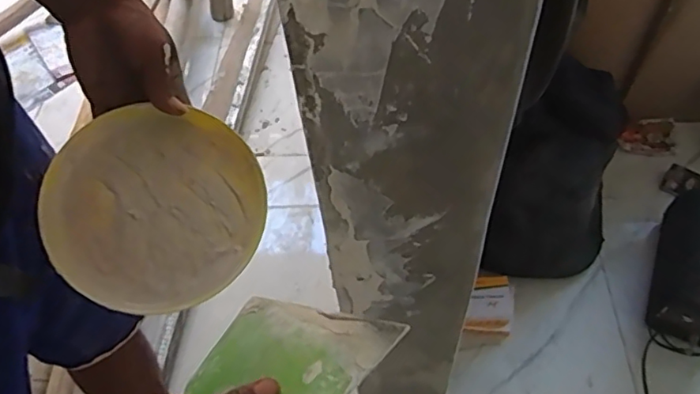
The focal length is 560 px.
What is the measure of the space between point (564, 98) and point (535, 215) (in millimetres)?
261

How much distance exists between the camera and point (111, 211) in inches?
19.05

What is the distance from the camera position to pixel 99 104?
50.5 cm

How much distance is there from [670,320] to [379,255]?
958 mm

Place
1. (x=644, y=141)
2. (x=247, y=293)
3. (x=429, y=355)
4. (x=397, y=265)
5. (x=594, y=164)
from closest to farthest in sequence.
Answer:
(x=397, y=265)
(x=429, y=355)
(x=594, y=164)
(x=247, y=293)
(x=644, y=141)

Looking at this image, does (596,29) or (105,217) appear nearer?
(105,217)

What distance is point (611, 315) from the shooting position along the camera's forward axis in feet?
3.92

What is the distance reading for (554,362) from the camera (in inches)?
44.48

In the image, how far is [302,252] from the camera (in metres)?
1.32

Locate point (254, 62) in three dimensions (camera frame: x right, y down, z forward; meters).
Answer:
(-0.281, -0.395, 1.631)

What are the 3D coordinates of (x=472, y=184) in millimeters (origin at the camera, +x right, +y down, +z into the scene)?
(82, -8, 371)

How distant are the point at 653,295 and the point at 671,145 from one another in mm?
463

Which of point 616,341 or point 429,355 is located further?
point 616,341

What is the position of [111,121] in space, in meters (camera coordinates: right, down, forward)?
(-0.211, -0.067, 0.499)

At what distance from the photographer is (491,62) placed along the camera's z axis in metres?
0.28

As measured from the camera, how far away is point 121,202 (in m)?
0.49

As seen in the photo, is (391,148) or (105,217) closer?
(391,148)

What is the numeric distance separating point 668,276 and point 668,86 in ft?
1.63

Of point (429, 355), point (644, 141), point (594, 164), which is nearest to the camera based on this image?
point (429, 355)

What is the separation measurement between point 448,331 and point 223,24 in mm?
1447

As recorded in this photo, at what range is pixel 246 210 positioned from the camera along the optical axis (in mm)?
508

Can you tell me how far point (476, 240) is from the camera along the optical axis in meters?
0.44

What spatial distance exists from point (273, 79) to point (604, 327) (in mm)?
1102
